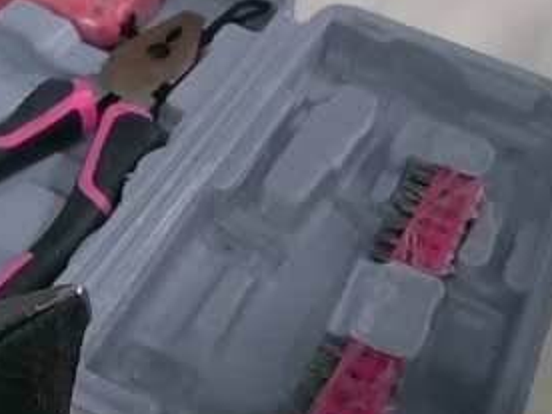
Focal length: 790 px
(1) Which has the larger distance to the camera, the surface at column 459, row 413 or the surface at column 515, row 199?
Solution: My answer is the surface at column 515, row 199.
(2) What's the distance from my viewpoint to the surface at column 365, row 291? Round it.
Solution: Somewhere near 24 centimetres.
(3) Verify: the surface at column 253, row 401 has smaller depth from the camera than the surface at column 39, row 339.
Solution: no
(4) At what distance from the camera does the surface at column 243, row 411 appear? Round it.
Solution: Roughly 22 centimetres.
(5) What's the range from the camera to the surface at column 473, row 369? Round it.
Solution: Depth: 23 centimetres.
